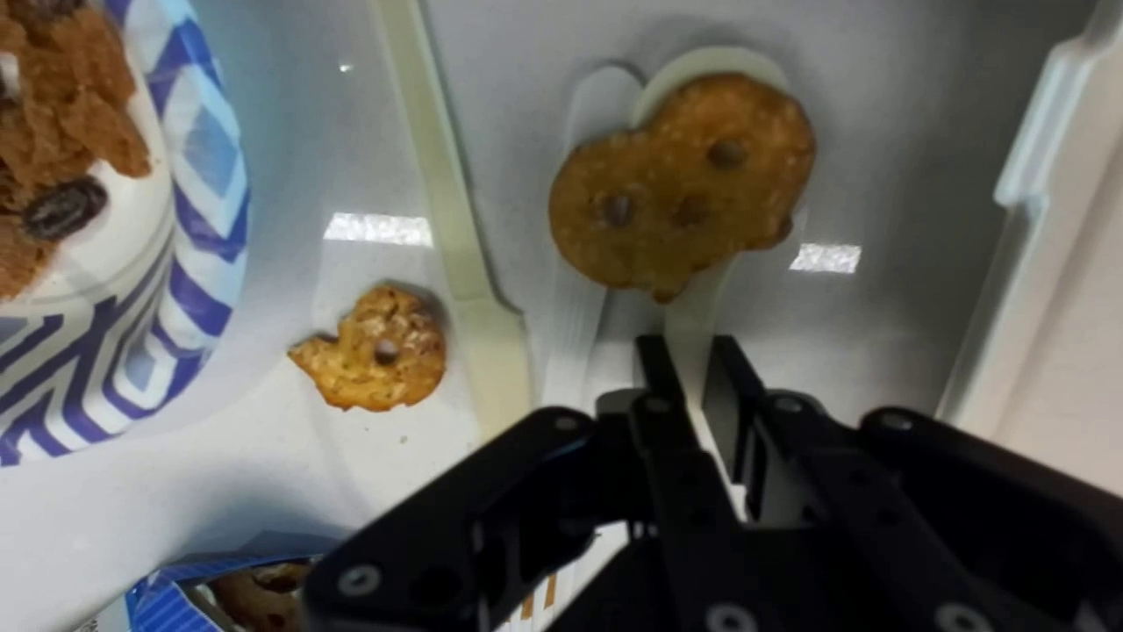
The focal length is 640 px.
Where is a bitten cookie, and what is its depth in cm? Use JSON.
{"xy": [676, 191], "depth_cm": 14.5}
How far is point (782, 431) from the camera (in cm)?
11.8
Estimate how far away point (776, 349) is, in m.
0.175
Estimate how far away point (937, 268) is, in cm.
16.5
